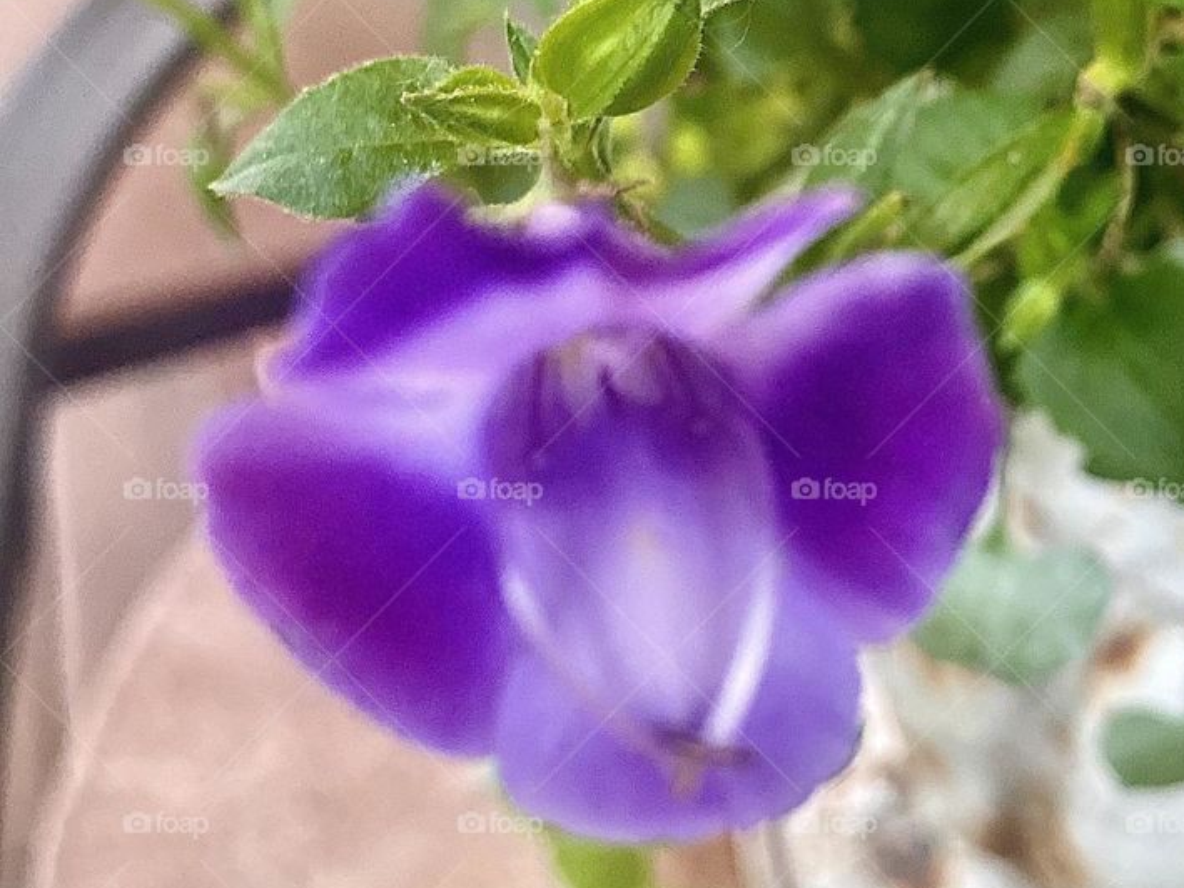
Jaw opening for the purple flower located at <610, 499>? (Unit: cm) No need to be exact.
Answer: roughly 3 centimeters
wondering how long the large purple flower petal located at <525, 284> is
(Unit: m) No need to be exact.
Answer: roughly 0.02 meters
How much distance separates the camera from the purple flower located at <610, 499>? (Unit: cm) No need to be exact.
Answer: roughly 14 centimeters
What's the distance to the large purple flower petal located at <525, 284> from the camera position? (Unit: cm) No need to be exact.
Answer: roughly 12 centimeters
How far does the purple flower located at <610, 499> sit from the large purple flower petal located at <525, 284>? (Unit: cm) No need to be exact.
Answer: roughly 2 centimeters
